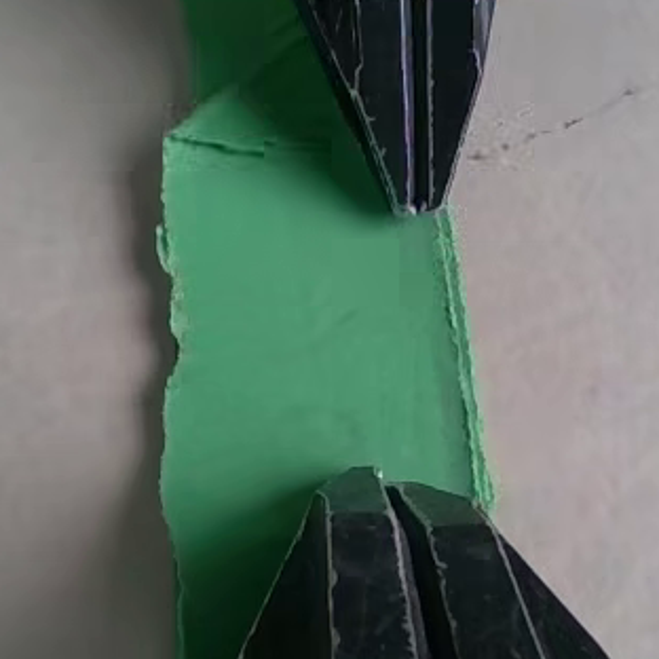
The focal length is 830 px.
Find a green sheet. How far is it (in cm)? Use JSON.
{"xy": [319, 324], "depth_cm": 10.9}
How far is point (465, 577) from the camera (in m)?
0.073
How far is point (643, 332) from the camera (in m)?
0.112
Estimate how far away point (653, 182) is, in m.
0.119
